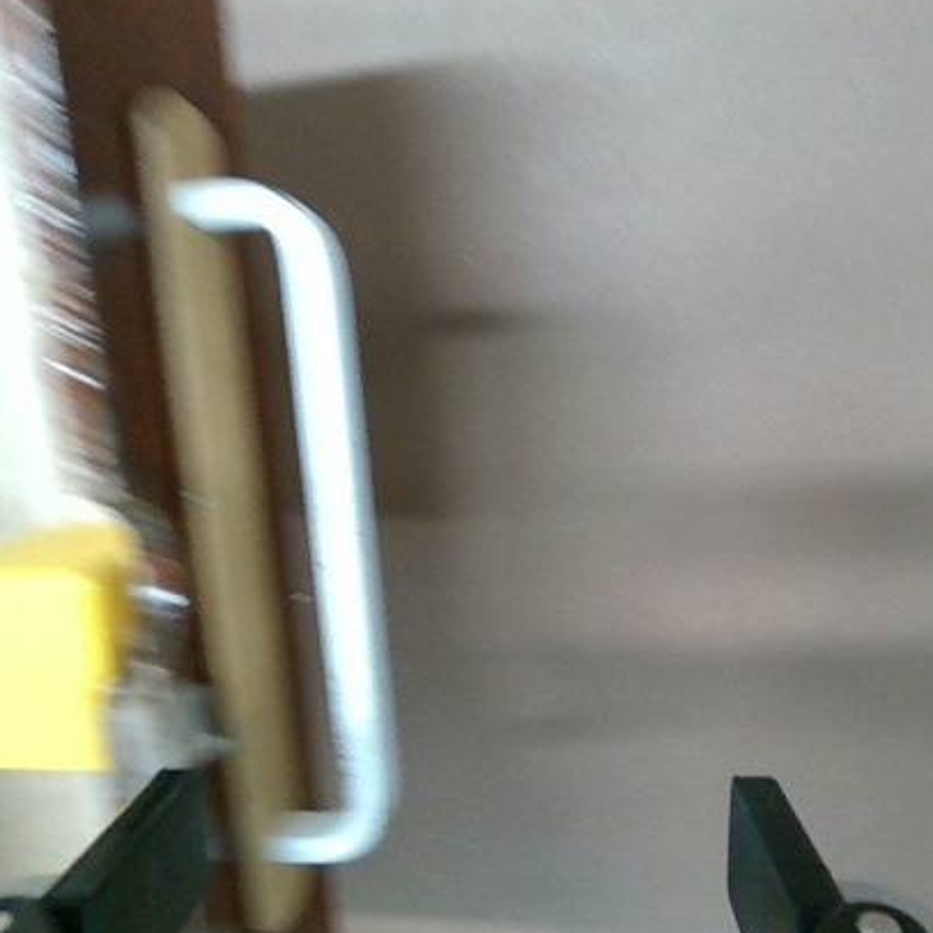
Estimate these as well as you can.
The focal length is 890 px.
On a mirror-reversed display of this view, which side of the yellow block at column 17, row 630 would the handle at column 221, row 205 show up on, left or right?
left
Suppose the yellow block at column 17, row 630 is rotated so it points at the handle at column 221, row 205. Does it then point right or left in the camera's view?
right
